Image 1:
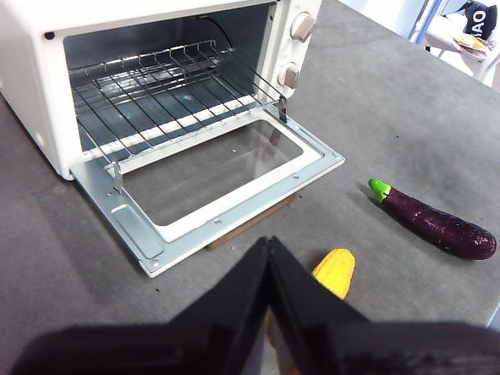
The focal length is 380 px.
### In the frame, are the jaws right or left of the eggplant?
left

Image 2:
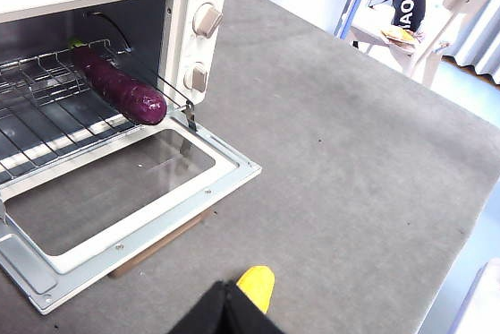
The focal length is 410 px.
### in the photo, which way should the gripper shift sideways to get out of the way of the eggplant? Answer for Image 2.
right

